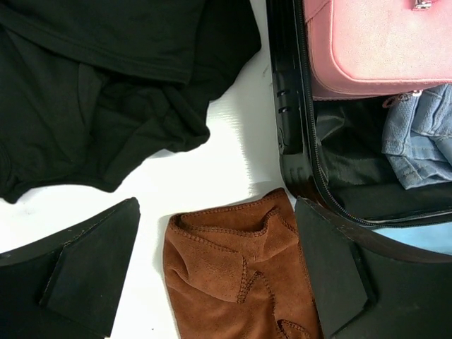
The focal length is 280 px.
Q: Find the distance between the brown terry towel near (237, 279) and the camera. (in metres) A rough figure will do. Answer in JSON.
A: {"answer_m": 0.27}
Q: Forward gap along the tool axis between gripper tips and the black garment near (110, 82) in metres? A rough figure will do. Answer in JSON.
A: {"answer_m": 0.18}
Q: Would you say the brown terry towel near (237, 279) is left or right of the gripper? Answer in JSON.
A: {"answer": "right"}
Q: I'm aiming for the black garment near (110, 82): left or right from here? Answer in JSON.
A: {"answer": "left"}
